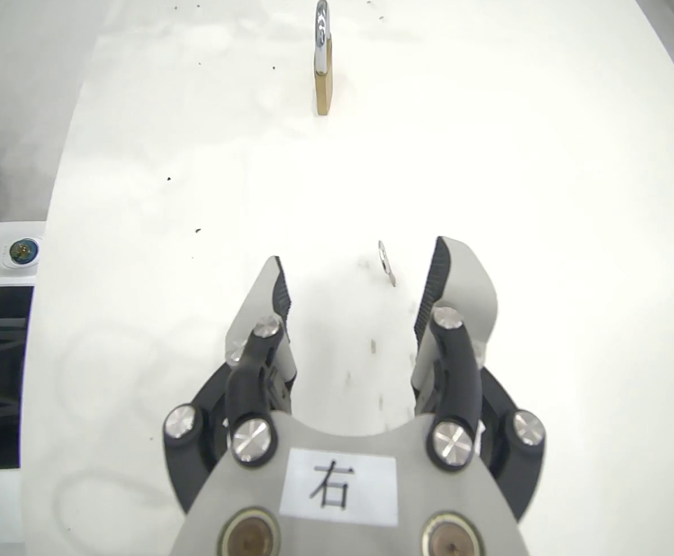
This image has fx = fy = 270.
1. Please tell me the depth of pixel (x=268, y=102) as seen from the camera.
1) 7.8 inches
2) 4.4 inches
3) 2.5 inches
1
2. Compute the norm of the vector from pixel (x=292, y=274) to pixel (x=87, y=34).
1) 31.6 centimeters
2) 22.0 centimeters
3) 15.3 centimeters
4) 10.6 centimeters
1
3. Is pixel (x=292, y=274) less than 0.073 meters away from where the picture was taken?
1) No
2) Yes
1
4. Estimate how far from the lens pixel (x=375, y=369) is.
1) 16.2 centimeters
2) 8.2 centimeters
1
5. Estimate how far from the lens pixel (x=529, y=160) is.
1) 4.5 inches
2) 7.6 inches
2
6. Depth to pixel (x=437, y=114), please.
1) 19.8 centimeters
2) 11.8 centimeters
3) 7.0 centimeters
1
